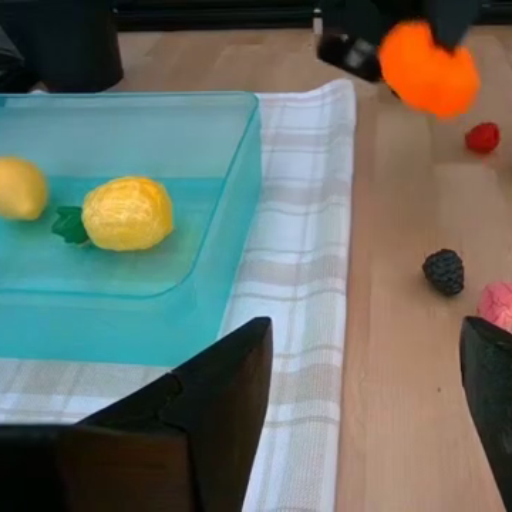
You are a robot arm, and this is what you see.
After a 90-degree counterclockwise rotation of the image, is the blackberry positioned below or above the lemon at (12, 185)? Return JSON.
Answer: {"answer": "above"}
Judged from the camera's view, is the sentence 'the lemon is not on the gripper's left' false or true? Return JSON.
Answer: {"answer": "false"}
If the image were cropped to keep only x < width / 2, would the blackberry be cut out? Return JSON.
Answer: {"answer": "yes"}
